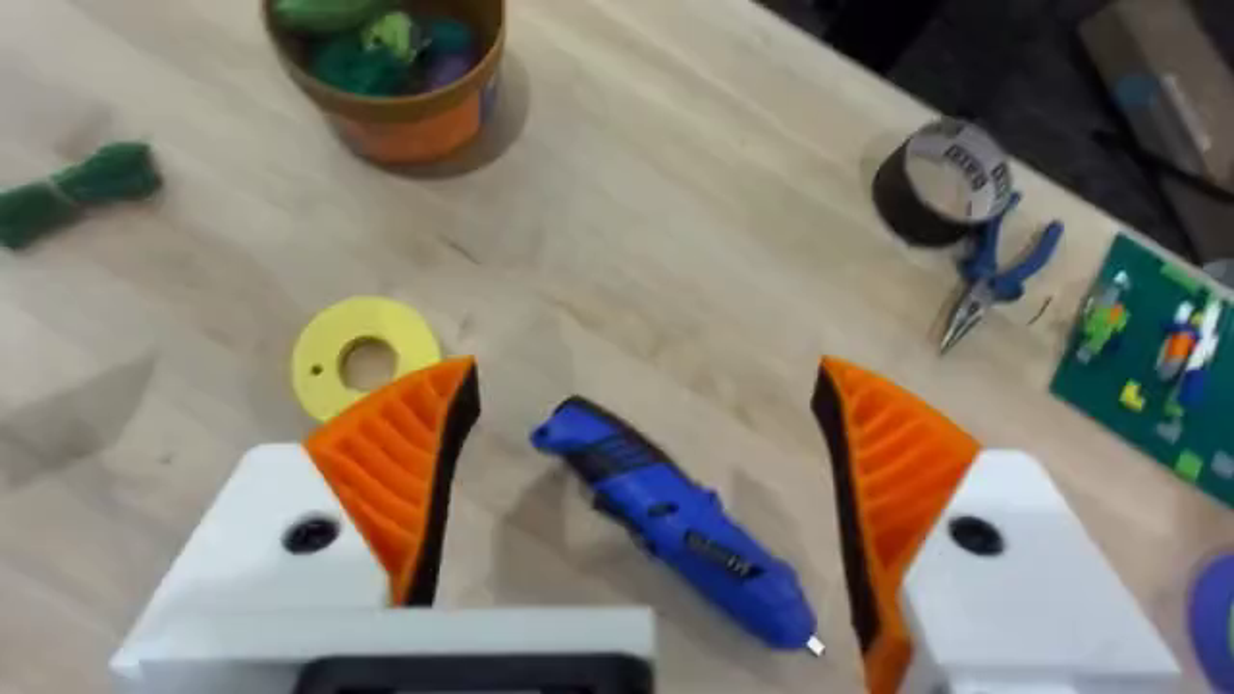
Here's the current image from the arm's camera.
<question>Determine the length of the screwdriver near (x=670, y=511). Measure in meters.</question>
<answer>0.202 meters or so.</answer>
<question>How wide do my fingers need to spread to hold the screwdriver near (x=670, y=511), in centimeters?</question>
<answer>Looks like 5.2 centimeters.</answer>
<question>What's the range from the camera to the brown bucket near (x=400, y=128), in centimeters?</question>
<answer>Its depth is about 42.4 centimeters.</answer>
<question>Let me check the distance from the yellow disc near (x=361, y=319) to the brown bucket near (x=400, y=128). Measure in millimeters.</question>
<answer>About 121 millimeters, straight-line.</answer>
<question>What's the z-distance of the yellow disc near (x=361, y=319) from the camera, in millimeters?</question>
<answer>Somewhere near 446 millimeters.</answer>
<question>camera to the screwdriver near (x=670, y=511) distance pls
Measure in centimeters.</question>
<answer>Its depth is about 42.1 centimeters.</answer>
